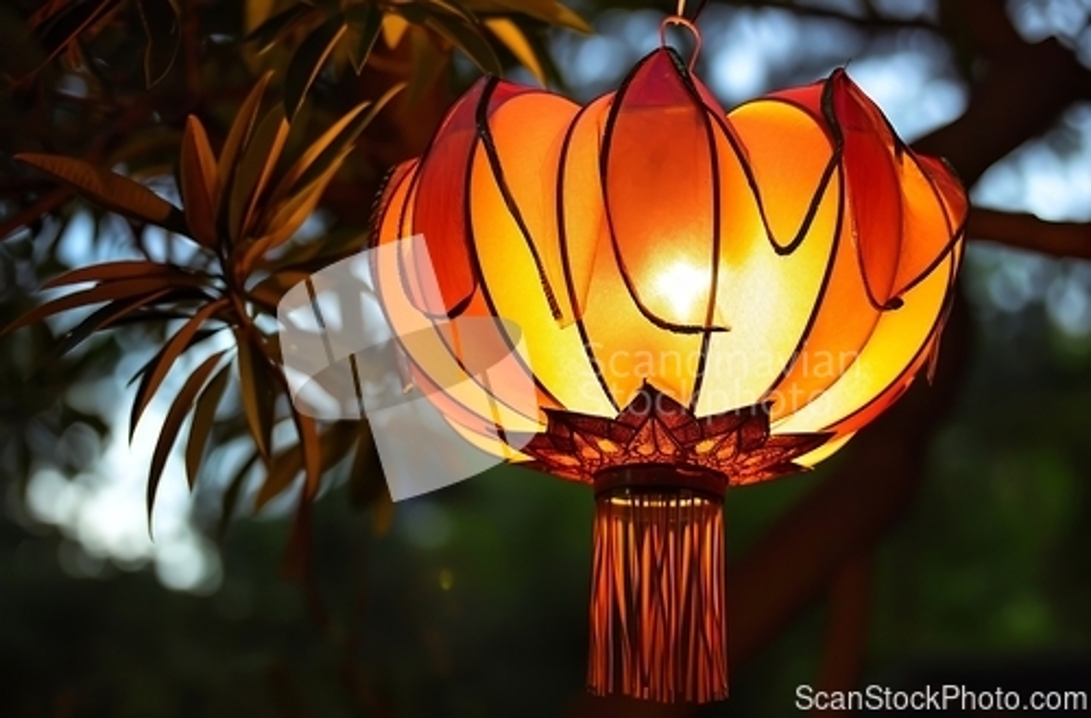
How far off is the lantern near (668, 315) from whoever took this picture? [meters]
1.033
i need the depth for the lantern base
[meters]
1.136
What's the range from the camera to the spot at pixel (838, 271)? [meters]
1.049
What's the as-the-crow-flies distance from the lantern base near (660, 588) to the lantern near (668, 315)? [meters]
0.183
